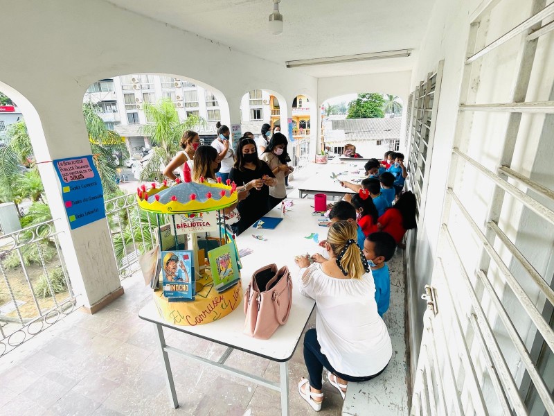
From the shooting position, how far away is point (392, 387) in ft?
4.88

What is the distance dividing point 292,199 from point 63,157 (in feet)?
7.50

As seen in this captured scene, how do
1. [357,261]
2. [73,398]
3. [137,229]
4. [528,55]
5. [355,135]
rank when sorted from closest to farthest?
[528,55]
[357,261]
[73,398]
[137,229]
[355,135]

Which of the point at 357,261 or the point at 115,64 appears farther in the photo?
the point at 115,64

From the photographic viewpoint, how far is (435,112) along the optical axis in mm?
2365

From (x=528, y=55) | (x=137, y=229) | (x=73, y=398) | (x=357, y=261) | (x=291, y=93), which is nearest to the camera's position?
(x=528, y=55)

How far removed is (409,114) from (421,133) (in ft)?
12.9

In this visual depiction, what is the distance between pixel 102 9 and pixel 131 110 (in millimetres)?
27888

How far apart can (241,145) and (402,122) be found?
26.3ft

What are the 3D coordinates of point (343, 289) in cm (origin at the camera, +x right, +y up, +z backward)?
(31, -38, -138)

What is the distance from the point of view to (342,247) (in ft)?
4.63

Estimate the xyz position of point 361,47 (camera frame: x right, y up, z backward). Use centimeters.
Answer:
(146, 276, -504)

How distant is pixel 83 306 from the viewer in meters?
2.75

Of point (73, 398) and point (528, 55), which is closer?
point (528, 55)

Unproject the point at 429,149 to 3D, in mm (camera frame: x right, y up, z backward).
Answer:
(1284, 492, -2463)

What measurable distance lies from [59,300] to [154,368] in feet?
24.6

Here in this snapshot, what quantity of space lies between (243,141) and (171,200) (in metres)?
1.77

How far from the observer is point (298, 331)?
1414 mm

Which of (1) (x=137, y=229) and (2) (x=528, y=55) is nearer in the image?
(2) (x=528, y=55)

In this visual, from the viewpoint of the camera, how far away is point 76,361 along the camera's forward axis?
221cm

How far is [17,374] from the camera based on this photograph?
2111 mm

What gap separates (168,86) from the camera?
2597cm

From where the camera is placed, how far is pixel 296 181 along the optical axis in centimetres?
739
